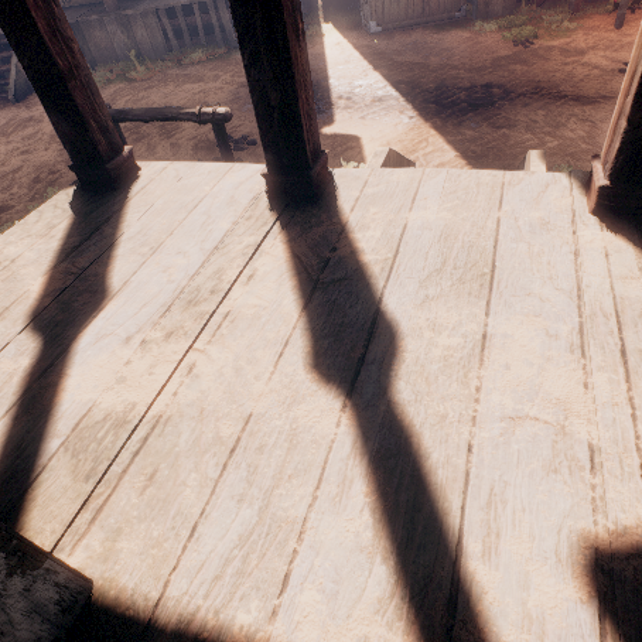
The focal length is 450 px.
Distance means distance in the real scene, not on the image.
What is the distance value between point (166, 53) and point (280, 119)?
9.51m

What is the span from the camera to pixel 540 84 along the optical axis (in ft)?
21.0

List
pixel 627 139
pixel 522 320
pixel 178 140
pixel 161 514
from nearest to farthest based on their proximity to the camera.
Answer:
pixel 161 514
pixel 522 320
pixel 627 139
pixel 178 140

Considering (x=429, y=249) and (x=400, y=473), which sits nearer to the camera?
(x=400, y=473)

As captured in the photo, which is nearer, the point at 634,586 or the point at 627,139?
the point at 634,586

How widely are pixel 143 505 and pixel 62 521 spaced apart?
11.3 inches

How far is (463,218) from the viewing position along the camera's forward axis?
2.63 metres

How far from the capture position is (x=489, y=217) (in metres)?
2.61

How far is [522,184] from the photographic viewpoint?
2803 mm

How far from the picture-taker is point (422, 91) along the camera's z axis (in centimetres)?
683

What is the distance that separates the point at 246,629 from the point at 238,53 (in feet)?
35.7

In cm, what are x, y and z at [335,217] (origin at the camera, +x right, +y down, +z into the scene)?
(9, -66, 285)

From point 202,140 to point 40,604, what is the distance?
251 inches

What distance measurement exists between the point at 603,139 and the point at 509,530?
522cm

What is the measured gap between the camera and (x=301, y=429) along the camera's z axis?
5.84 ft

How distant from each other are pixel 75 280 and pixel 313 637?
7.64ft

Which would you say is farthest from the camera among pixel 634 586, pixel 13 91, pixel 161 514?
pixel 13 91

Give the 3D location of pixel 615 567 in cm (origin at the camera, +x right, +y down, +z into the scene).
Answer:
(85, 71, 131)

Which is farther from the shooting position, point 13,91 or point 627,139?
point 13,91

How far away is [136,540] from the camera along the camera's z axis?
5.18 ft

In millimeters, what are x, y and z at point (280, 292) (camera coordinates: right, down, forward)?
(-214, -156, 2406)

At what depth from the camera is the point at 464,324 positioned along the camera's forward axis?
2.05 metres

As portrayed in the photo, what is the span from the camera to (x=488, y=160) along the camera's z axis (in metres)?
5.06
